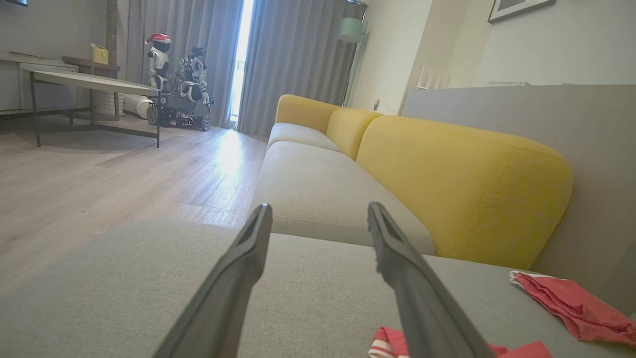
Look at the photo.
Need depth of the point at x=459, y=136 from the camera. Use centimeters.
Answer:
82.2 centimeters
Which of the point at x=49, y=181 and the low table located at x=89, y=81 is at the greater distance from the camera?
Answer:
The low table located at x=89, y=81
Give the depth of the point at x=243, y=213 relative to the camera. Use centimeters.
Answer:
130.2 centimeters
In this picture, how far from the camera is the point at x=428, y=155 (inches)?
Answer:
36.2 inches
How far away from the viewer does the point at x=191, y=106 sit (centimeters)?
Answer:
296.1 centimeters
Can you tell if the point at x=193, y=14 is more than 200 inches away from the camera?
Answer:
No
